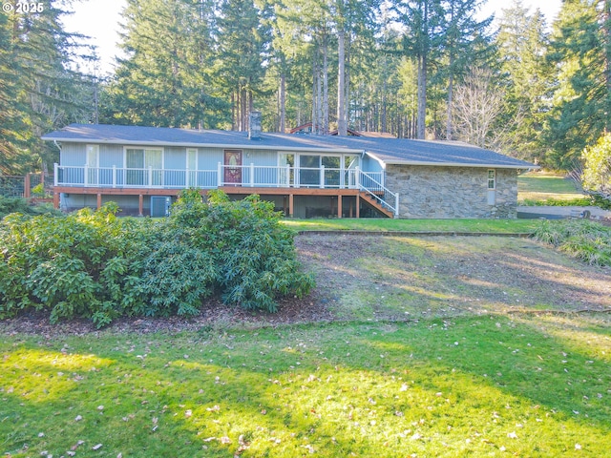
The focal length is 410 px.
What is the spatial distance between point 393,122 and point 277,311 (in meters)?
46.4

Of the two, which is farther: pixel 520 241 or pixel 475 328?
pixel 520 241

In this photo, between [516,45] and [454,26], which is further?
[516,45]

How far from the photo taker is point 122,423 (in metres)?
3.54

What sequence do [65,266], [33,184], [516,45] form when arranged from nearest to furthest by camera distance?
[65,266]
[33,184]
[516,45]

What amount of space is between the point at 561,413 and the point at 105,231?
257 inches

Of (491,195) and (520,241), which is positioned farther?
(491,195)

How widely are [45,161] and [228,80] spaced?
12.9m

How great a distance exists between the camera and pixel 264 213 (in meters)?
7.62

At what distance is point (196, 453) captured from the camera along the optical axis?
3199 millimetres

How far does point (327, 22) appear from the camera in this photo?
2514cm

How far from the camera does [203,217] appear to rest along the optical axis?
7.20 metres

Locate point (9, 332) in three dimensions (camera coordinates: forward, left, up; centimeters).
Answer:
(547, 392, -137)

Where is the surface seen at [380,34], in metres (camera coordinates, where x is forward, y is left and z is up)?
(32.12, -5.81, 15.07)

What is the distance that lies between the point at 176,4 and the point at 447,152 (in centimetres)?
2366

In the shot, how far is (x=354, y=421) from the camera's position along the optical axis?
3.68m

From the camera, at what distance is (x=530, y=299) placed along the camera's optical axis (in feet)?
25.2

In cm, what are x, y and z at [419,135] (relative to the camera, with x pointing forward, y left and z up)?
(2772, -764, 630)

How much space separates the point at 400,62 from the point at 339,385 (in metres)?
48.3

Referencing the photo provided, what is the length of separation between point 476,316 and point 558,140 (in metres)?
25.9

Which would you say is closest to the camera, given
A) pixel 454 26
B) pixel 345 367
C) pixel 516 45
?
pixel 345 367

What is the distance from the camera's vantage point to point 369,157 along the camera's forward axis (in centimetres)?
1738

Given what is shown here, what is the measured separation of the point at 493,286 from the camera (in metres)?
8.24
